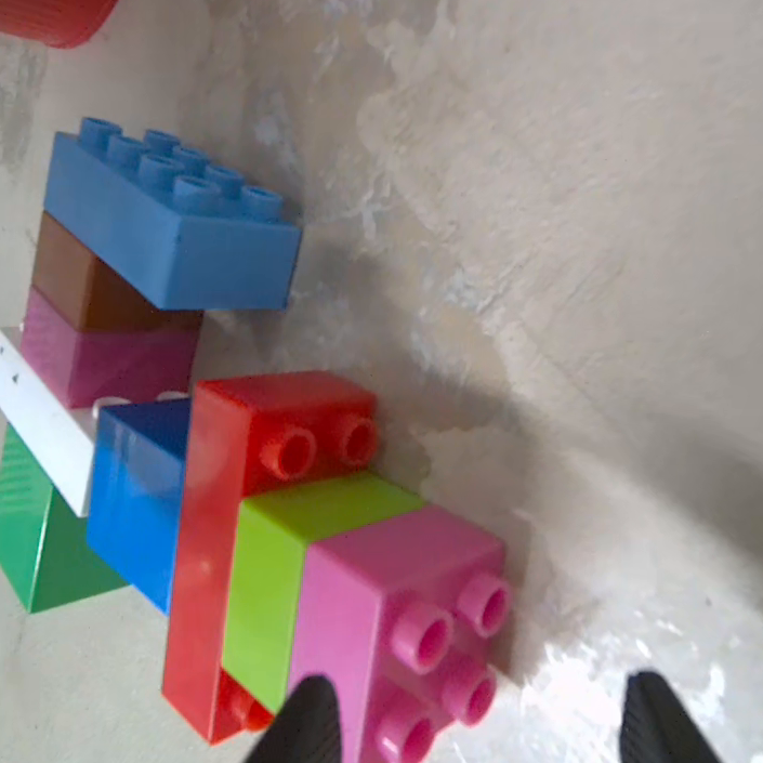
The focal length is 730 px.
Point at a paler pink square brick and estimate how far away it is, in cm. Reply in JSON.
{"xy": [408, 599], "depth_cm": 11.8}
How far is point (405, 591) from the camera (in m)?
0.117
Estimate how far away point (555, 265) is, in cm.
13.3
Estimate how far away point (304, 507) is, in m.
0.138
